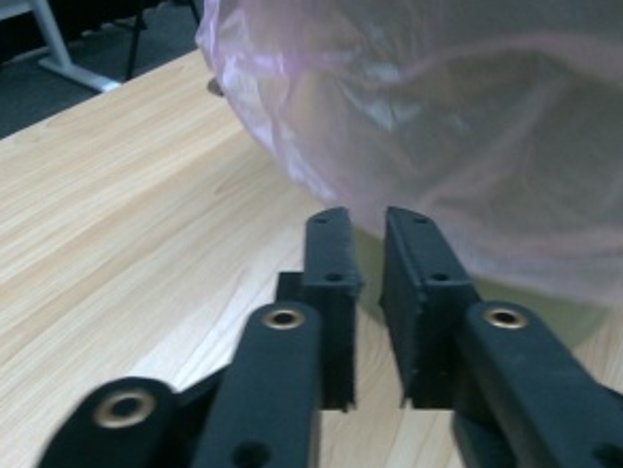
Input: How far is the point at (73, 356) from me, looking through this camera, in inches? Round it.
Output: Estimated at 9 in.
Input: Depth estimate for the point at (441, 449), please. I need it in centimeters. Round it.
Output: Its depth is about 19 cm.
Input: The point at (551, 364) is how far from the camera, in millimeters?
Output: It's roughly 62 mm from the lens.
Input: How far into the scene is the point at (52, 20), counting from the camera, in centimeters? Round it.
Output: I'd say 176 cm.
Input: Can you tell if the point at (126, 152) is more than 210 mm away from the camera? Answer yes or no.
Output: Yes
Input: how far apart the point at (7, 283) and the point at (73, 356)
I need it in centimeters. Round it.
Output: Looks like 7 cm.
